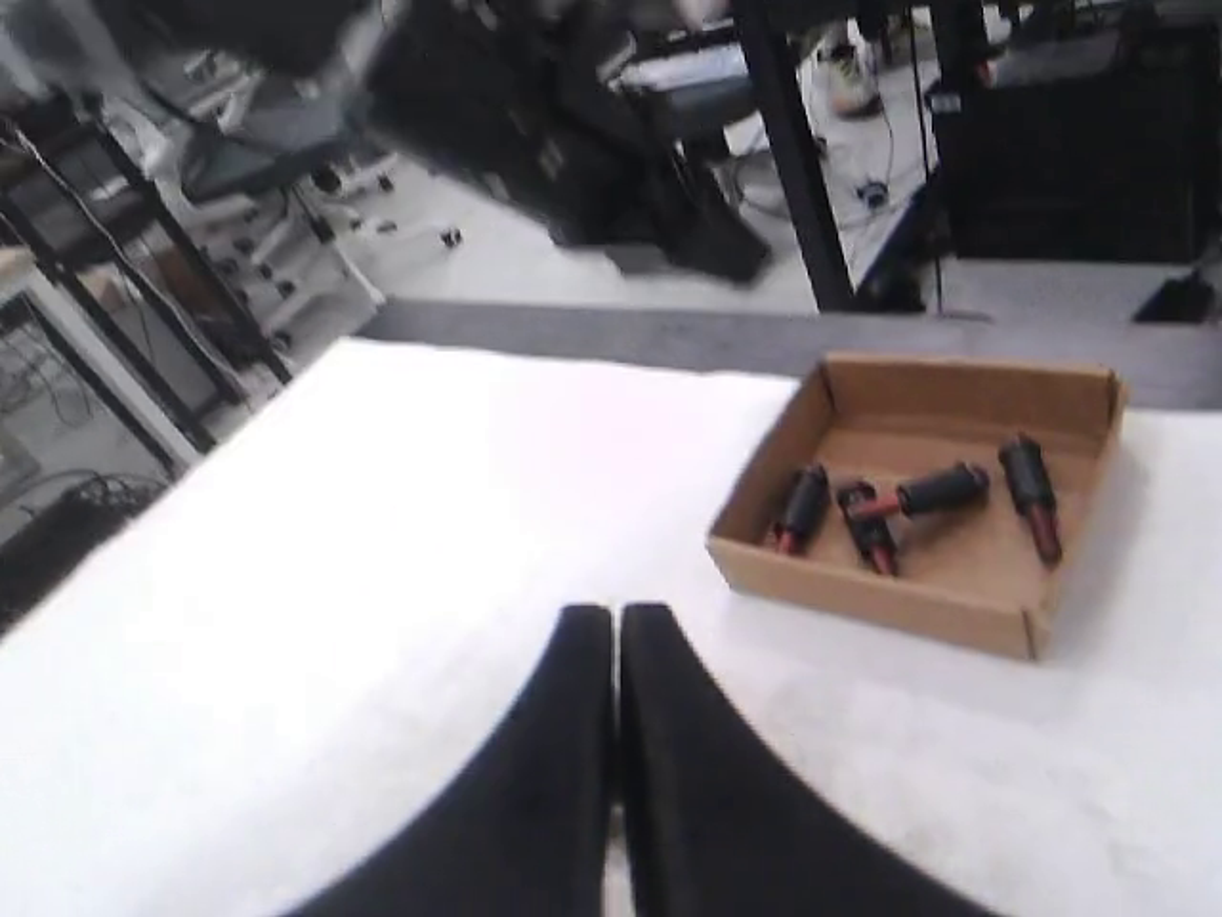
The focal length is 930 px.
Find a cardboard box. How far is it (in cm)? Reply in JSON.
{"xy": [888, 421], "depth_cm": 53.7}
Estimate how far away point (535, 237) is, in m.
2.645
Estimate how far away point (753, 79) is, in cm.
138.6
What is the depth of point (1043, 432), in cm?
48.8
